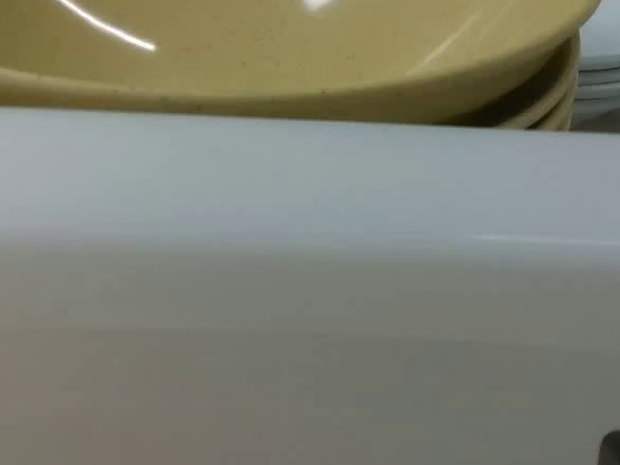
Taking depth into account, point <253, 216> and the white plastic box located at <323, 343> are 1.0 inches apart.
From the lens, the white plastic box located at <323, 343> is about 5.8 inches away.
Point <217, 354> appears at a camera distance of 6.2 inches.
Comparing point <253, 216> with point <178, 39>, the object at greater depth is point <178, 39>.
The z-distance from the camera to point <326, 311> is 5.5 inches.
